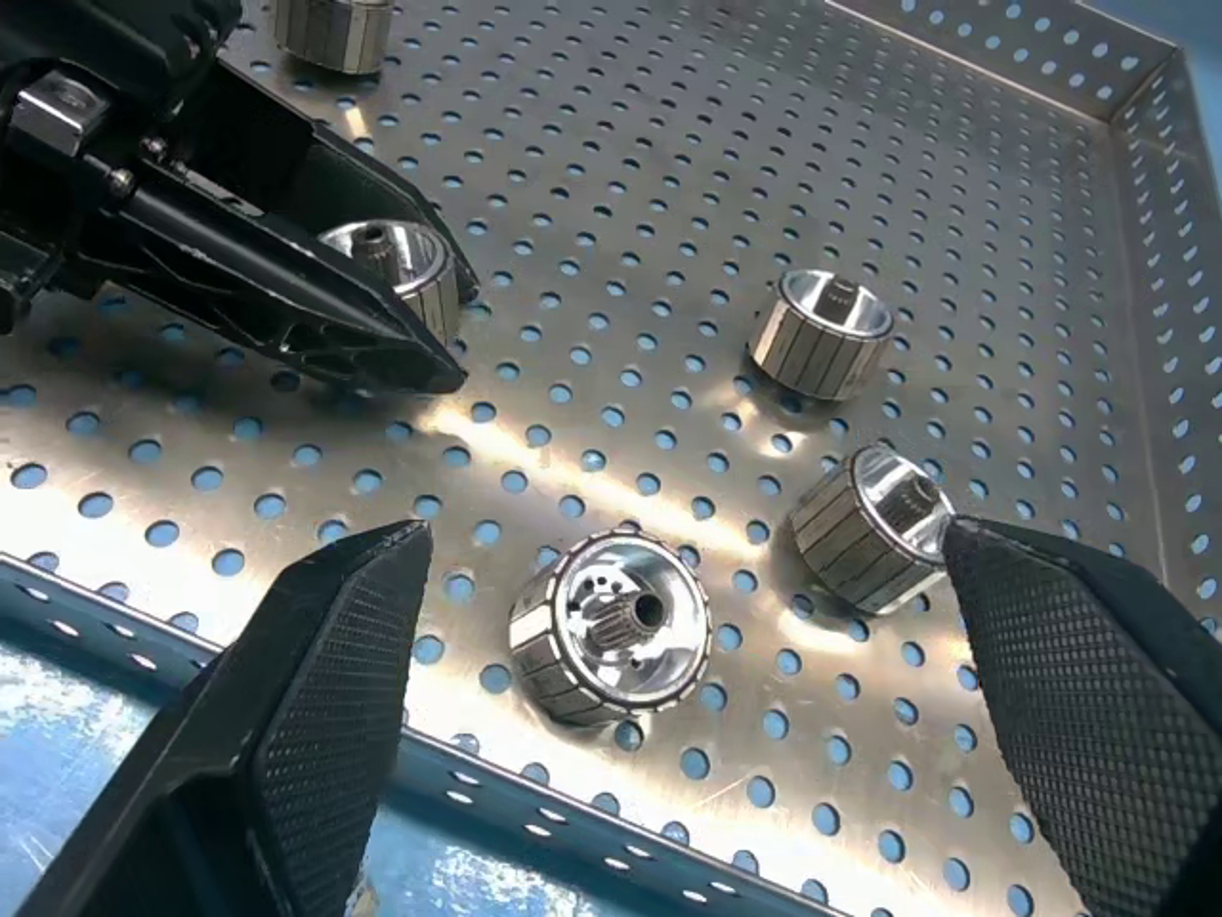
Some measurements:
Hey, how wide's the loose roller seen at (611, 627)?
[1] 7 centimetres [2] 2 centimetres [3] 4 centimetres [4] 14 centimetres
[3]
